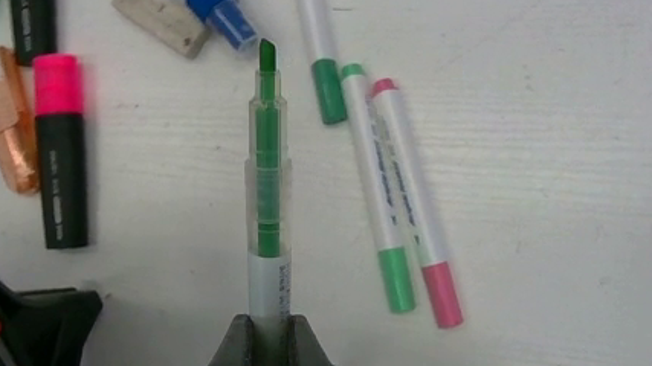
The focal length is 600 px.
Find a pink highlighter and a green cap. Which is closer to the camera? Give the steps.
Pink highlighter: at (61, 153), depth: about 31.8 cm
Green cap: at (394, 267), depth: about 28.3 cm
Depths: 28.3 < 31.8
Closer to the camera: green cap
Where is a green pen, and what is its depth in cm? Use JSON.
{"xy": [269, 166], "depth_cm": 12.2}
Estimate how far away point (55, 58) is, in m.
0.319
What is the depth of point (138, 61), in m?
0.326
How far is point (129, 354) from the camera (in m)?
0.322
